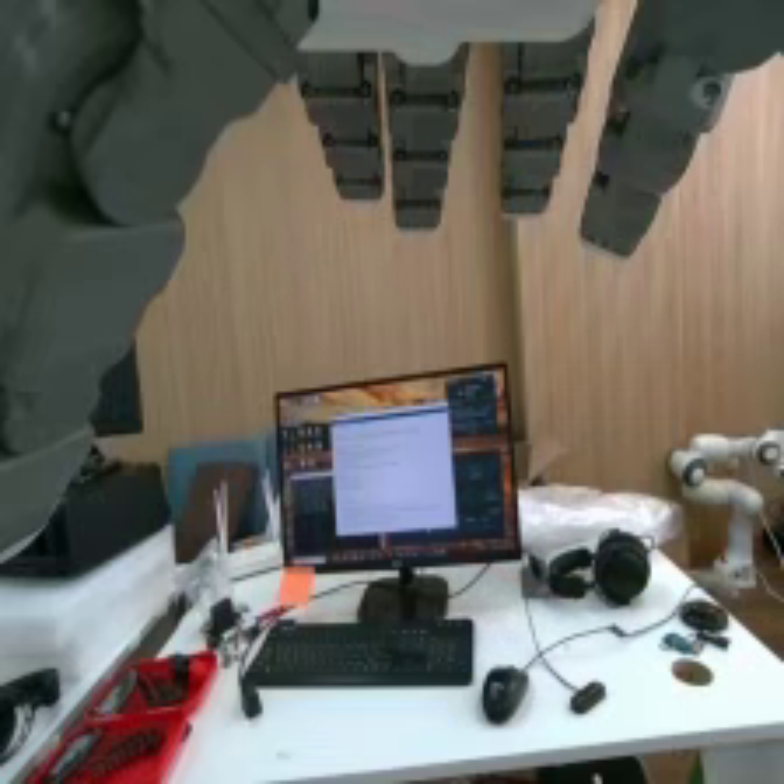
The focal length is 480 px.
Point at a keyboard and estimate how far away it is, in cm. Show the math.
Position in the image: (418, 652)
Endpoints: (256, 656), (470, 652)
Apparent span = √((470 - 256)² + (656 - 652)²) = 214 px
Real span ≈ 42.7 cm
Distance from the camera = focal length · real span / apparent span = 480 · 42.7 / 214 = 95.8 cm
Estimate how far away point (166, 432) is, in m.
2.693
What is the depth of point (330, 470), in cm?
109.4
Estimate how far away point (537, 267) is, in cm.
241.5
